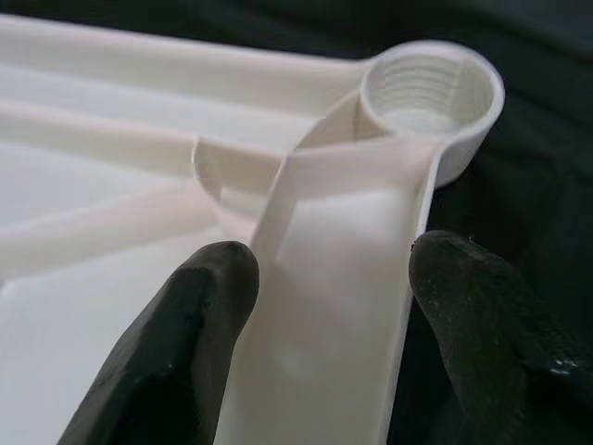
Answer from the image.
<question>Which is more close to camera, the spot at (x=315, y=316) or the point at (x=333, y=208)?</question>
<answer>The spot at (x=315, y=316) is nearer the lens.</answer>
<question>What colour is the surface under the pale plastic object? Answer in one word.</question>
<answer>Black</answer>
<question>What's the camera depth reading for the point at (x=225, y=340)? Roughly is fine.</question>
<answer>I'd say 7 cm.</answer>
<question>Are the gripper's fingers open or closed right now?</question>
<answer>The gripper is open, with a gap between its two fingers.</answer>
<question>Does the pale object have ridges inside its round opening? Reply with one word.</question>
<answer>Yes</answer>
